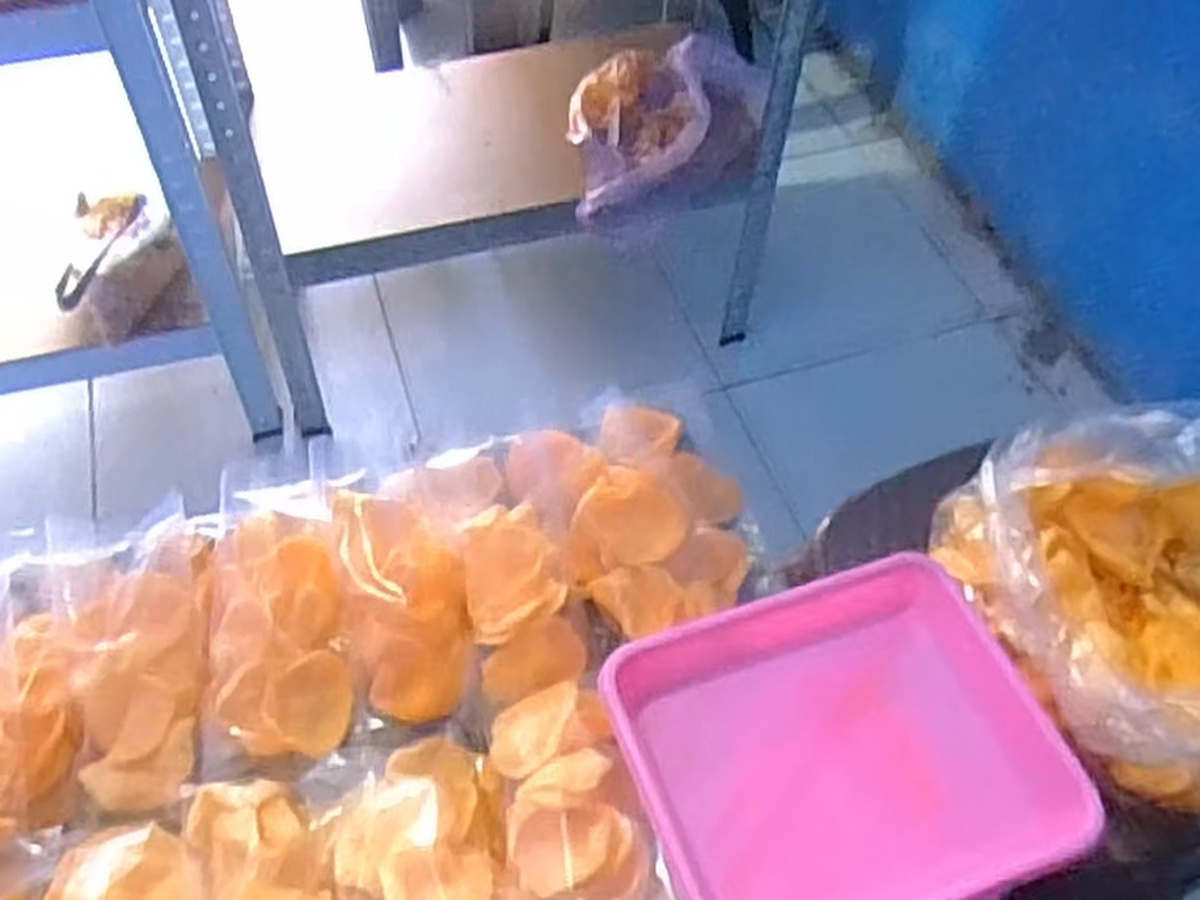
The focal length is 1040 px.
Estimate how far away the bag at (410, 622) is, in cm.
63.0
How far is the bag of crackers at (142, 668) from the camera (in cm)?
61.9
